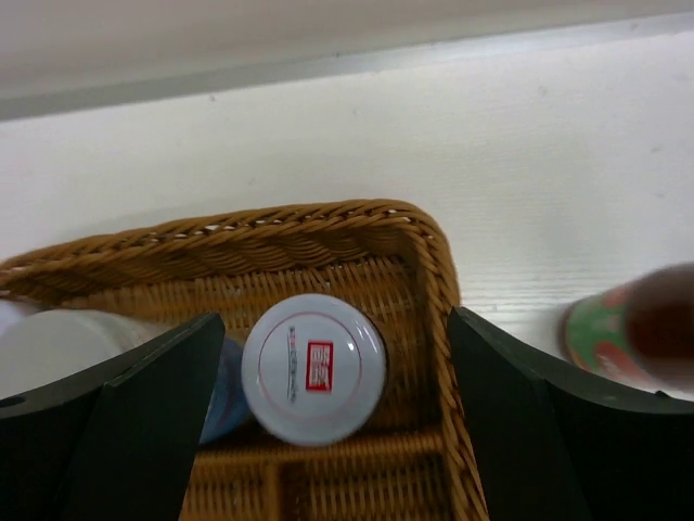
Camera-to-point at (284,369) range, in centimetres? Format: JSON
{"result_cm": 17.8}
In terms of depth, which comes first from the camera: the point at (82,218) or the white lid @ (313,367)? Format: JSON
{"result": "white lid @ (313,367)"}
What's the range from the camera to the point at (555,399), in centimetres? Format: JSON
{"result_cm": 7.3}
The point at (672,41) nearer to the lens than the point at (579,430)? Format: JSON
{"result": false}
Is the point at (486,350) further away from the camera than the point at (131,342)? Format: JSON
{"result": false}
How far does the white lid @ (313,367) sit from the point at (672,41), in centimetres? Format: JSON
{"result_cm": 33.7}
Using depth, how far is the point at (486,350) from the point at (555,399), in centimetres? Format: JSON
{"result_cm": 3.5}
